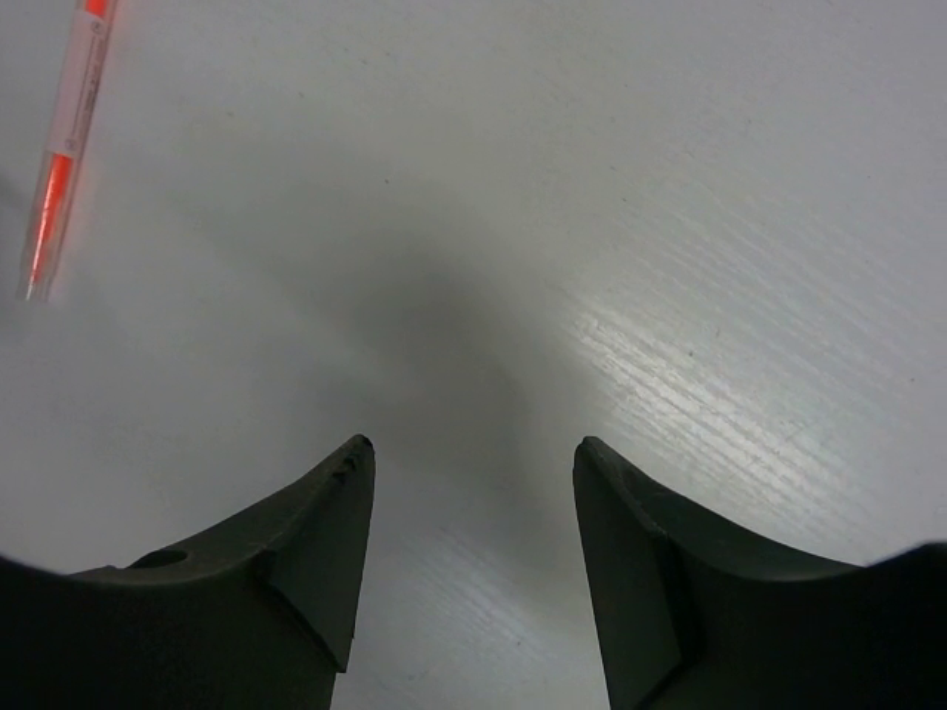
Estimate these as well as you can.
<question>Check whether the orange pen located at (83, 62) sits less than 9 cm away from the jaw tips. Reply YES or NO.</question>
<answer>NO.</answer>
